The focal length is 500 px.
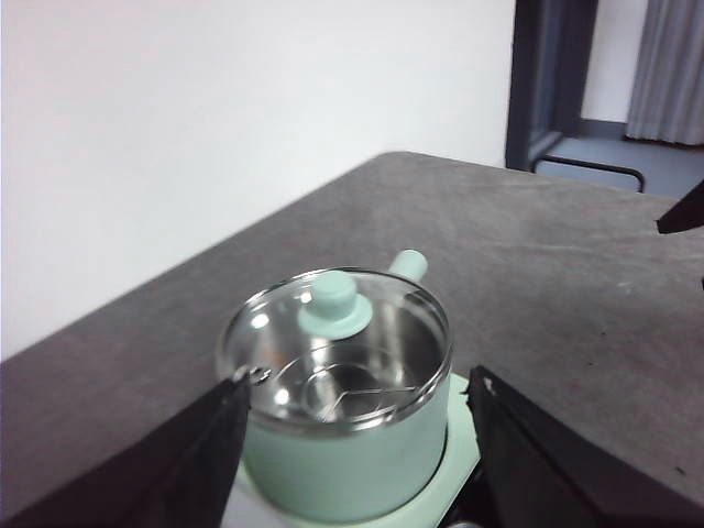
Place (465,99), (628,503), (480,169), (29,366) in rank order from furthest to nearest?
(465,99), (480,169), (29,366), (628,503)

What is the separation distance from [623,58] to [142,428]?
331.2 centimetres

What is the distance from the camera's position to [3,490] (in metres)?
0.420

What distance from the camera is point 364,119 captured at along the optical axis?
3.123 feet

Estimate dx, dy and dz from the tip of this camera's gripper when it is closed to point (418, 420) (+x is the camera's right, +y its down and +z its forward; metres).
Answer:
(0.034, 0.065, 0.179)

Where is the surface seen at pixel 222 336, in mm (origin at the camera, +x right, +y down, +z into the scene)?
(-97, 51, 354)

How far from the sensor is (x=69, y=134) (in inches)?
21.78

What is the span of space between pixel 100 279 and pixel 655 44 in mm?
3169

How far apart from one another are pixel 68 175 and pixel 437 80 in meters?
0.809

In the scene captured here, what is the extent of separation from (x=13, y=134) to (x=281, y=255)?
13.12 inches

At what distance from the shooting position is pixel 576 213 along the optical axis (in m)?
0.755

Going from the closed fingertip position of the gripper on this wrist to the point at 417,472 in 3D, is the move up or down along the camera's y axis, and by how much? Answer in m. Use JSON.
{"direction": "down", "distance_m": 0.106}

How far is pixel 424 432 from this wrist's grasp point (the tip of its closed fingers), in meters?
0.209

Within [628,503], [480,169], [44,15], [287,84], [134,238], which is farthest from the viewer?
[480,169]

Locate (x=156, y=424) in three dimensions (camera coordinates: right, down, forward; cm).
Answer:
(-19.0, 14.9, 46.9)

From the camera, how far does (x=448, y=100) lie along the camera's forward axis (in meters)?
1.185

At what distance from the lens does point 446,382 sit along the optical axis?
321mm

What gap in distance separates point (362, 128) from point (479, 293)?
47.6 cm

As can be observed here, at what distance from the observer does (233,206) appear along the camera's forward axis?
0.760 meters

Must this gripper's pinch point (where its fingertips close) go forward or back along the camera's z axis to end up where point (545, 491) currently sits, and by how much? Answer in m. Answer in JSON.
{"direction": "back", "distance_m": 0.042}

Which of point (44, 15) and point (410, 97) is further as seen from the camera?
point (410, 97)

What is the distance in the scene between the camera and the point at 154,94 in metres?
0.617

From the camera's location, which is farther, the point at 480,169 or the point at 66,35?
the point at 480,169

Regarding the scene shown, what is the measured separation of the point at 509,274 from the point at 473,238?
98 millimetres

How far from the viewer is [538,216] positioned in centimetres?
75.6

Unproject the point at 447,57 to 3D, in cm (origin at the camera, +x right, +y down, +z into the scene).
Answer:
(19.5, -46.6, 112.7)
